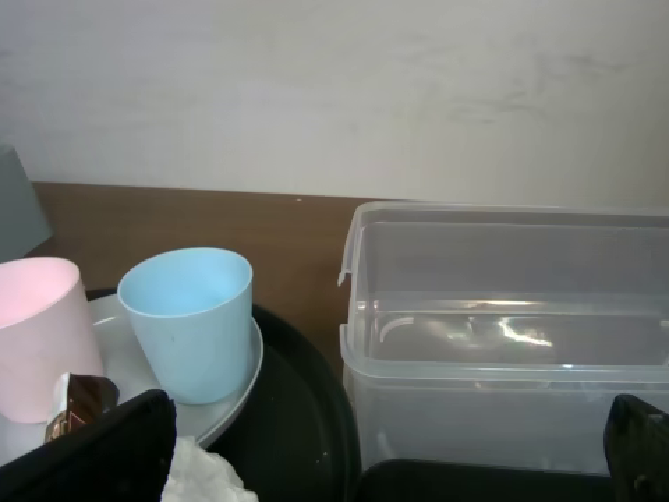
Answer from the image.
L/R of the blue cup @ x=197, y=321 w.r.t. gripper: left
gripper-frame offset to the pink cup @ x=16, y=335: left 19.7 centimetres; down 6.8 centimetres; forward 12.3 centimetres
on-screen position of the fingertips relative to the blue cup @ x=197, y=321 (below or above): below
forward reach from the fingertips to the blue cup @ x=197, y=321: 13.6 centimetres
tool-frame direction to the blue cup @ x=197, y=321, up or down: down
